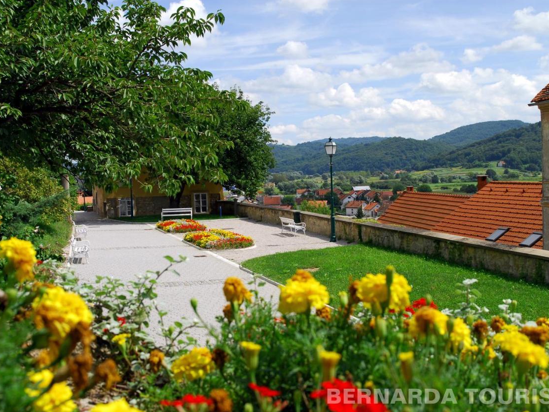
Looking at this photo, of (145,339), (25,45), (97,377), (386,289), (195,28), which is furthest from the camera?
(195,28)

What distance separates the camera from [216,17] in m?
8.77

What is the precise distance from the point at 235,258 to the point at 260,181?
19.9 metres

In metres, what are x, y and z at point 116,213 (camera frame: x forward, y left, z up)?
(35.17, 10.71, -0.54)

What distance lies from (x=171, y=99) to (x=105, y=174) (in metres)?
1.67

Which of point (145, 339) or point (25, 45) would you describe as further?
point (25, 45)

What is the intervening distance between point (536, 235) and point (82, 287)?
19.7 metres

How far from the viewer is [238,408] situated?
2.76 m

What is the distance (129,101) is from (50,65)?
131 cm

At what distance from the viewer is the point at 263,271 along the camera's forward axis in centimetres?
1208

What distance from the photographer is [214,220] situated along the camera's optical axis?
2869cm

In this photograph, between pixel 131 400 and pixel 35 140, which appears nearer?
pixel 131 400

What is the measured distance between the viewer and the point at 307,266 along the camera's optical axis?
1222 cm

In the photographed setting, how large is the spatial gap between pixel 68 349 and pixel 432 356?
199 centimetres

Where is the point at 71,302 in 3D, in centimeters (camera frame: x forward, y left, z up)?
(216, 85, -40)

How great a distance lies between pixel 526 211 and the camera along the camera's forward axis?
2202 centimetres

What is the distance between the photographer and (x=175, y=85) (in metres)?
8.29

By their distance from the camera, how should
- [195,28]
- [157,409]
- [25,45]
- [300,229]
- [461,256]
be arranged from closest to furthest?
[157,409], [25,45], [195,28], [461,256], [300,229]

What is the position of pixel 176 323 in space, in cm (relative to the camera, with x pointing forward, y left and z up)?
(387, 73, -88)

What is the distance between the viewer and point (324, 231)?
63.7ft

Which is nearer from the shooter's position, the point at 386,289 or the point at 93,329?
the point at 386,289

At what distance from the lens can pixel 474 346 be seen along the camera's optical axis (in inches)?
122

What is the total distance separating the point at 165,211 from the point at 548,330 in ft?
96.3
